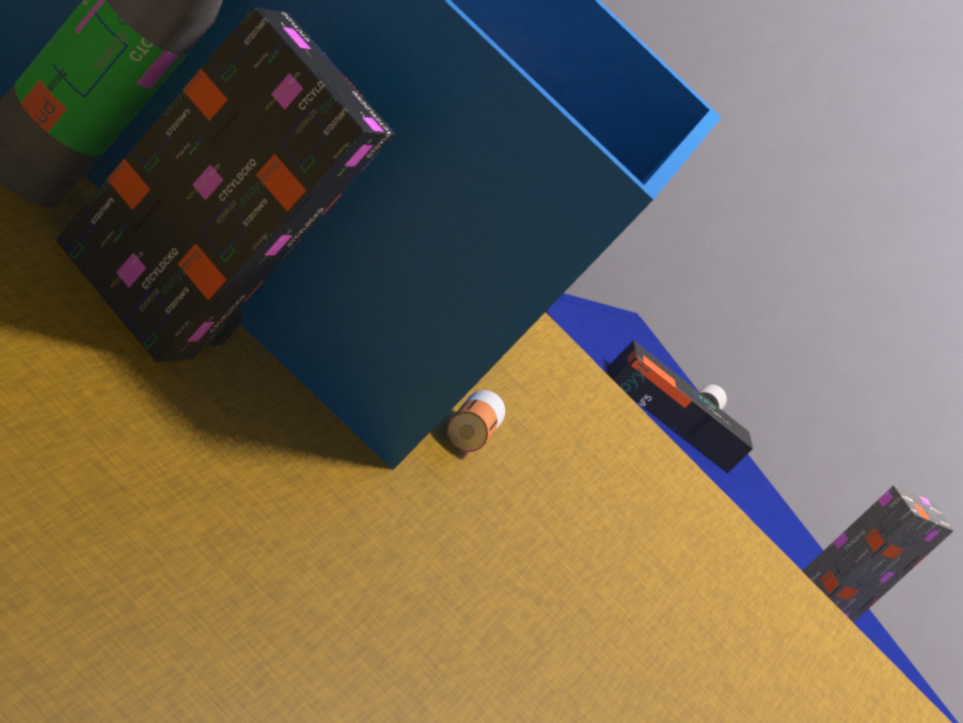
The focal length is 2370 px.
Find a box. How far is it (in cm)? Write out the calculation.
Position in the image: (224, 185)
Edge pixels: (111, 307), (331, 62)
Apparent span = sqrt((331 - 111)**2 + (307 - 62)**2) = 329 px
Physical span ~ 17.6 cm
Distance from the camera = focal length * physical span / apparent span = 2370 * 17.6 / 329 = 126.8 cm
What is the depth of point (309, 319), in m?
1.350
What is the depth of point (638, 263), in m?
4.423
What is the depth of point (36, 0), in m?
1.338
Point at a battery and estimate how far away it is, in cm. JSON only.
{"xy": [476, 421], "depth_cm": 144.2}
